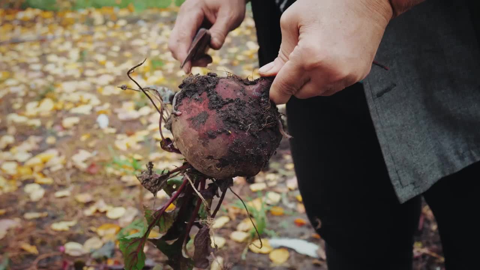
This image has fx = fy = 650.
Along the camera's viewing axis, the knife is 74.5 centimeters out.
The camera sees the beetroot at a depth of 65.3 centimeters.
Judging by eye, the spot at pixel (307, 65) is 58.5 centimeters from the camera.
